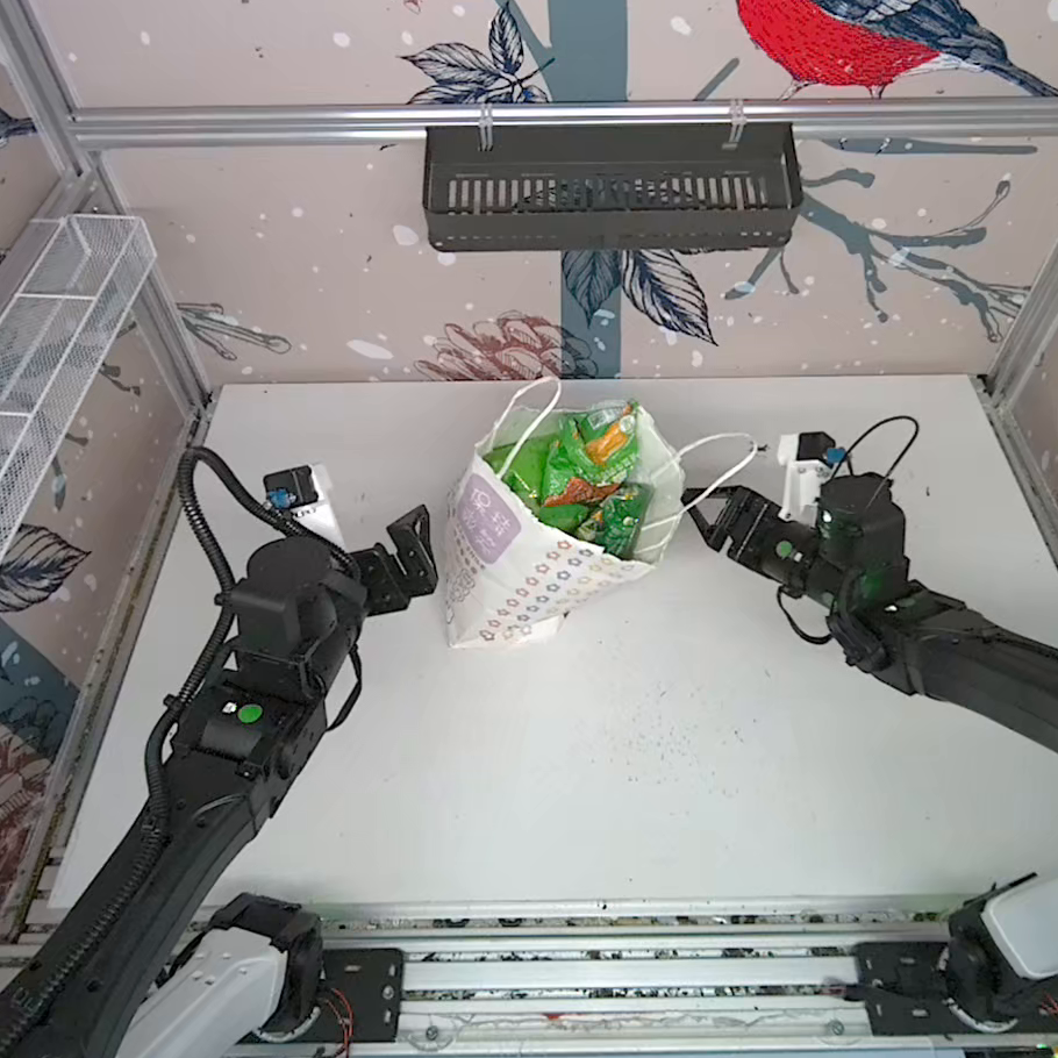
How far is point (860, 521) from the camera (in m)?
0.67
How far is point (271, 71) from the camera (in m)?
0.92
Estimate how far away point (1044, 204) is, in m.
1.05
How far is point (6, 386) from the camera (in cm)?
80.6
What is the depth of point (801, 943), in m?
0.78
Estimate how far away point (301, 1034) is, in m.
0.72
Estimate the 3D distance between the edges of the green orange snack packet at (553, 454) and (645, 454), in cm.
10.8
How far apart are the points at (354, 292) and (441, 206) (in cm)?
24.4
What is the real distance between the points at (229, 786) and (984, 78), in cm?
100.4
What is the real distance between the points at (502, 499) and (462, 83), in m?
0.49
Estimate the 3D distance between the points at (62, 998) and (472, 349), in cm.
91.7
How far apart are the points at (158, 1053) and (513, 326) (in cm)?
89.7
